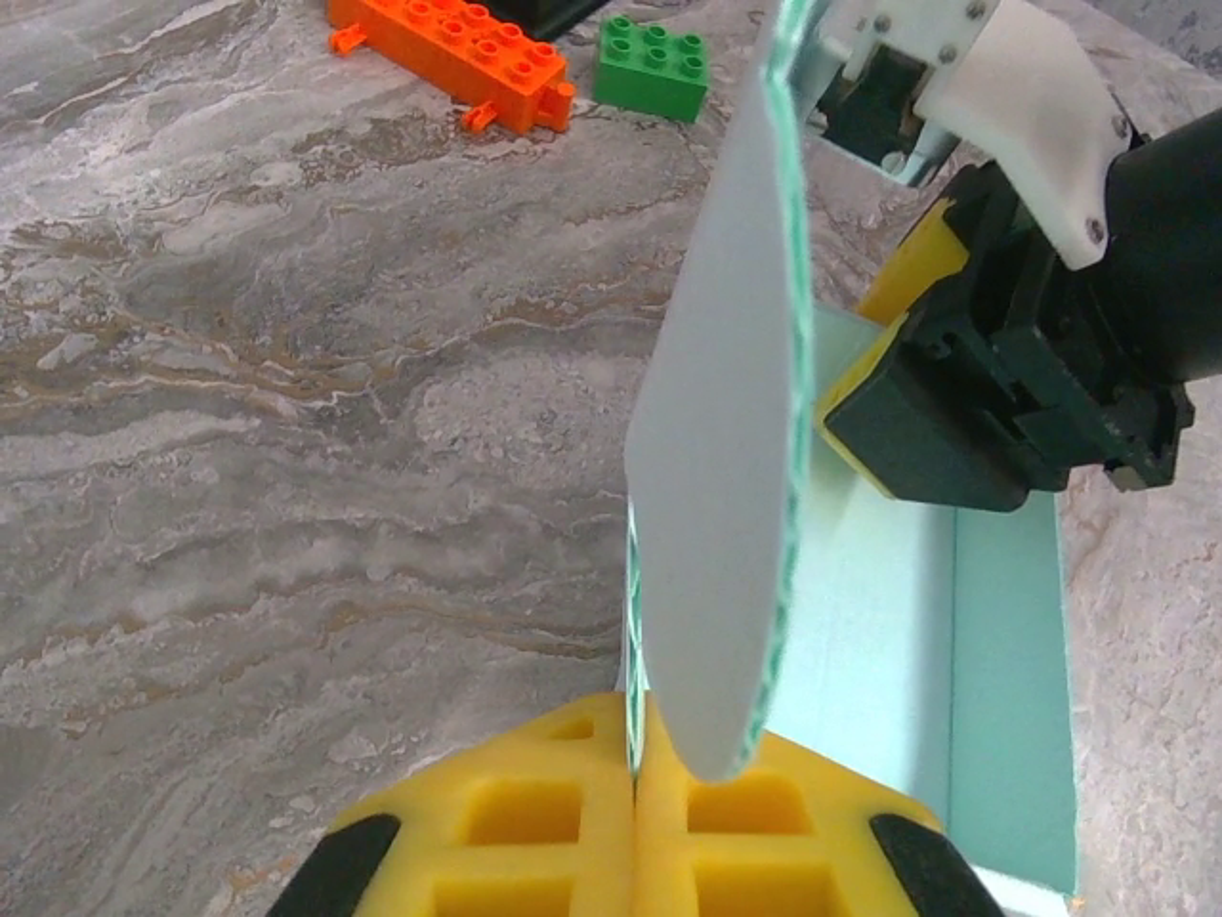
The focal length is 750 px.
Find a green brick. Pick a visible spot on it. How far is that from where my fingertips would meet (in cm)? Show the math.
Where the fingertips would meet: at (630, 741), depth ~ 9.3 cm
Green brick: at (652, 71), depth ~ 31.5 cm
Forward = object depth - fingertip depth = 31.5 - 9.3 = 22.2 cm
Right of the fingertips ~ 1.2 cm
Down from the fingertips ~ -19.9 cm
Total distance = sqrt(forward**2 + right**2 + down**2) = sqrt(22.2**2 + 1.2**2 + (-19.9)**2) = 29.8 cm
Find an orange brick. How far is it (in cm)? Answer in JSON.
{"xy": [472, 56], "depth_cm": 29.3}
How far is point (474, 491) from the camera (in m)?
0.23
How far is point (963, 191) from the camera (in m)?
0.22
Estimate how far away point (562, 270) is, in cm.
27.5
